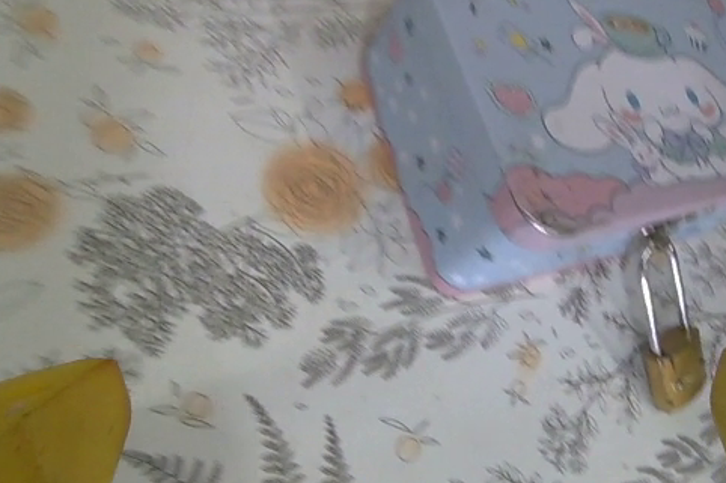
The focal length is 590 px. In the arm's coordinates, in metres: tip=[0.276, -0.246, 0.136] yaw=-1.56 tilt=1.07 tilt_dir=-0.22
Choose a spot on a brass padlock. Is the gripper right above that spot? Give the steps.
Brass padlock: at (675, 363)
Where the gripper would land: (273, 463)
Error right in the picture ≈ 0.156 m
Error up in the picture ≈ 0.040 m
Picture right, in the arm's axes = (cos(yaw), sin(yaw)) = (cos(-1.56), sin(-1.56)) = (0.011, -1.000)
Picture up, in the arm's axes = (-sin(yaw), cos(yaw)) = (1.000, 0.011)
Move = error right × picture right + error up × picture up = 0.156 × (0.011, -1.000) + 0.040 × (1.000, 0.011) = (0.042, -0.156) m
Target = tip + move = (0.276, -0.246) + (0.042, -0.156) = (0.318, -0.402) m
Distance to move = √(0.042² + (-0.156)²) = 0.162 m
Lined up (within 0.02 m)? 0.162 ≥ 0.02, so no
